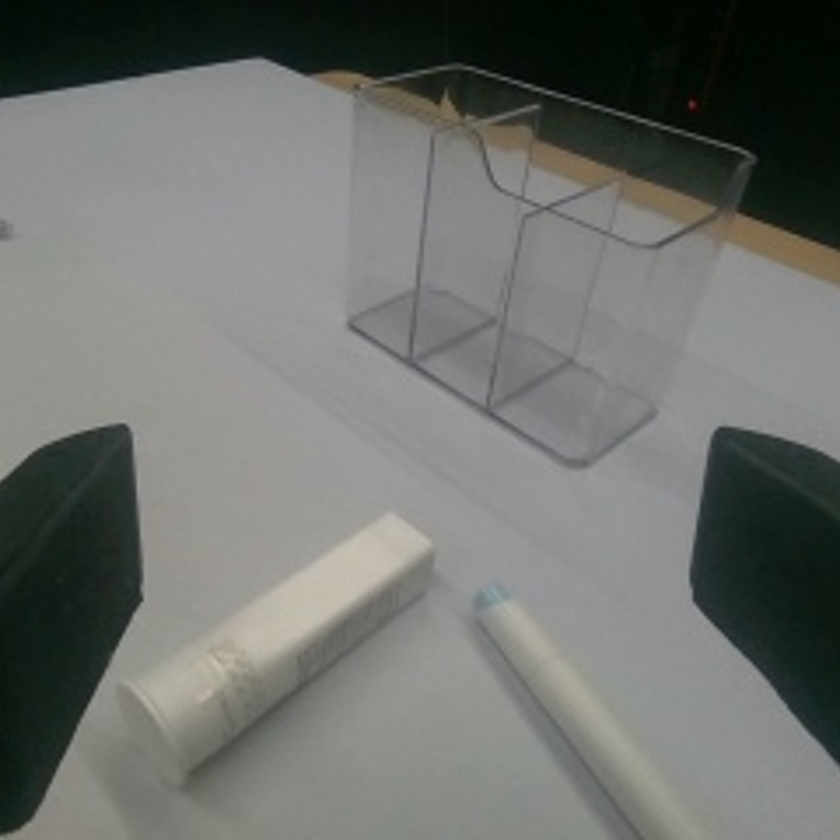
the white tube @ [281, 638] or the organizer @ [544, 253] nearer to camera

The white tube.

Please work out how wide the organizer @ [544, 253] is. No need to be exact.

131 mm.

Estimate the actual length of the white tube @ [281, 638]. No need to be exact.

88 mm.

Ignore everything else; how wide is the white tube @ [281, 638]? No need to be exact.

24 mm.

